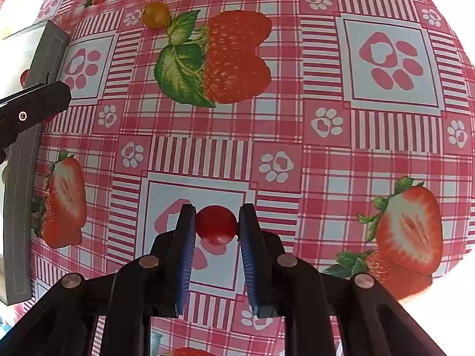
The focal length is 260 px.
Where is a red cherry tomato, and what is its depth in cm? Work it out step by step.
Position in the image: (216, 225)
Opposite edges: (216, 205), (216, 245)
Apparent size = 245 - 205 = 40 px
Real size ~ 1.9 cm
Depth = focal length * real size / apparent size = 260 * 1.9 / 40 = 12.3 cm
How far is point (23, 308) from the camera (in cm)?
18.5
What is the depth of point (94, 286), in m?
0.070
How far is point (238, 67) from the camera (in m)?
0.164
